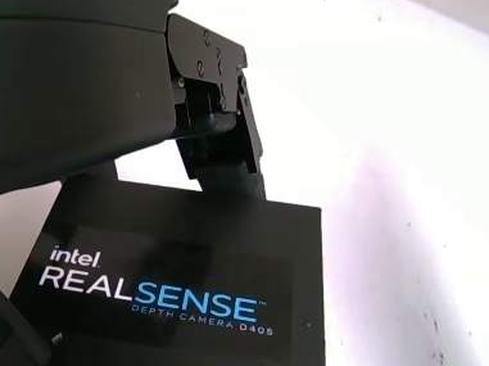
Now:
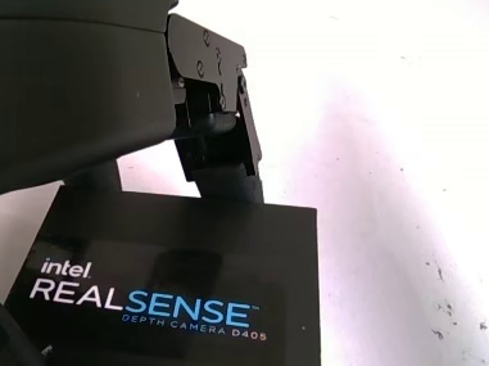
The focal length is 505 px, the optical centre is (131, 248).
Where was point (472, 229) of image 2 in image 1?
[466, 286]
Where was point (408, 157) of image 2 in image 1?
[414, 214]
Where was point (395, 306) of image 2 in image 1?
[397, 354]
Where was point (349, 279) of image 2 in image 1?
[359, 327]
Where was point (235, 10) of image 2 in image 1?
[267, 61]
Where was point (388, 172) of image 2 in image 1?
[396, 228]
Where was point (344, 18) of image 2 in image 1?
[364, 74]
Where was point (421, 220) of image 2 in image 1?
[423, 275]
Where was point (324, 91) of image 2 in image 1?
[343, 147]
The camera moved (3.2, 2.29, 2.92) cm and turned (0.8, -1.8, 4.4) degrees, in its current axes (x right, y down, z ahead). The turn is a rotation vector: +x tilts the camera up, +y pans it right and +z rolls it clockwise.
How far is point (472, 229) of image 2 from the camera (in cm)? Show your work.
Match in image 1: (466, 286)
Lens distortion: small
Without the rotation = (466, 286) rotated by (-0.8, 1.8, -4.4) degrees = (492, 267)
Disparity in y = 267 - 229 = 38 px
Pixels from centre = 267 - 248 = 19 px
Depth = (focal length * move down - pixels from centre * move ahead) / disparity = (505 * 2.29 - 19 * 2.92) / 38 = (1156.45 - 55.48) / 38 = 1100.97 / 38 = 29.0 cm
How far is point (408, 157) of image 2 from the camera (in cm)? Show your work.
Match in image 1: (414, 214)
Lens distortion: small
Without the rotation = (414, 214) rotated by (-0.8, 1.8, -4.4) degrees = (432, 198)
Disparity in y = 198 - 157 = 41 px
Pixels from centre = 198 - 248 = -50 px
Depth = (focal length * move down - pixels from centre * move ahead) / disparity = (505 * 2.29 - (-50) * 2.92) / 41 = (1156.45 - (-146)) / 41 = 1302.45 / 41 = 31.8 cm
